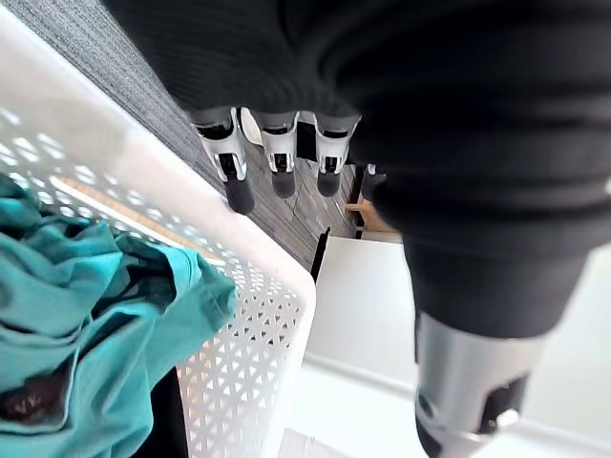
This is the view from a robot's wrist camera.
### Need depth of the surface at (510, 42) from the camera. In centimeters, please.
4.0 centimeters

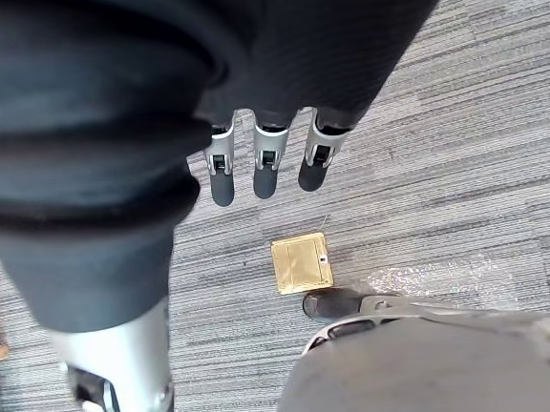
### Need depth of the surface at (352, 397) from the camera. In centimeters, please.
13.5 centimeters

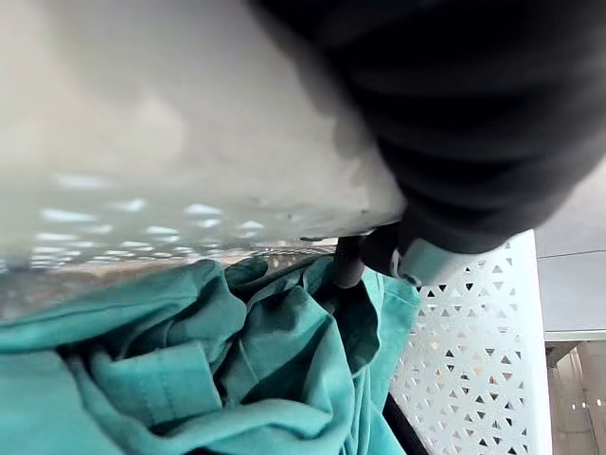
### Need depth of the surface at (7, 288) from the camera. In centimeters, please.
8.4 centimeters

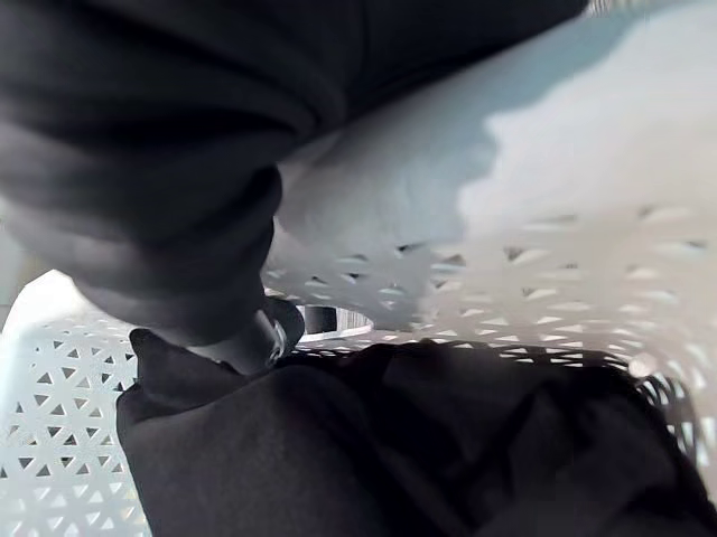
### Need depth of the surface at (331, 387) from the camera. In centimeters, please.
14.8 centimeters

